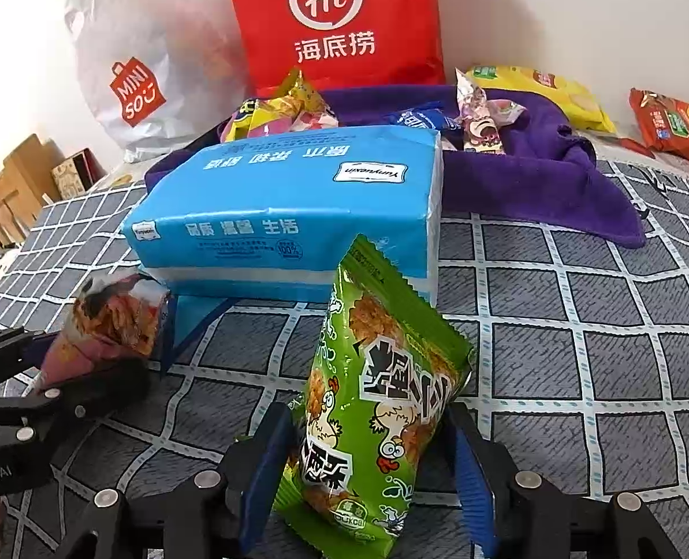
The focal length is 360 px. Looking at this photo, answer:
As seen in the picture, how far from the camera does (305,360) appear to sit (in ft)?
0.477

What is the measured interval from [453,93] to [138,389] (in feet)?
1.227

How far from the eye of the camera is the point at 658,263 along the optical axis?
14.6 centimetres

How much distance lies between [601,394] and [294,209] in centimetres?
14.0

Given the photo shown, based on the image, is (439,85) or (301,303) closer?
(301,303)

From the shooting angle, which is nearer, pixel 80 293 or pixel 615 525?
pixel 615 525

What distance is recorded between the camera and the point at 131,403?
131mm

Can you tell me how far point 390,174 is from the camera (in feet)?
0.438

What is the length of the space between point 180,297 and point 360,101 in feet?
0.956

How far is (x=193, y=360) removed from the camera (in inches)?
6.15

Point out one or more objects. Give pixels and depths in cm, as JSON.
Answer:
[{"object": "tissue pack", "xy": [286, 211], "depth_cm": 13.3}]

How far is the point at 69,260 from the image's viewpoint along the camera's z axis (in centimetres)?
27.3

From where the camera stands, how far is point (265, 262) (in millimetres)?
155

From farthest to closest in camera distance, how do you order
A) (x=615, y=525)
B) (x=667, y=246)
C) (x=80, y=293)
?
(x=667, y=246)
(x=80, y=293)
(x=615, y=525)

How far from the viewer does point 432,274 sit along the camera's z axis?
140 mm

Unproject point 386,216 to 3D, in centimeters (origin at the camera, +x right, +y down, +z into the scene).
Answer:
(1.4, -2.2, 12.1)

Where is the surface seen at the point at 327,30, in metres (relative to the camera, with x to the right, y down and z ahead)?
(-0.023, -0.280, 0.327)

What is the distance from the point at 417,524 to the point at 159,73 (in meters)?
0.508
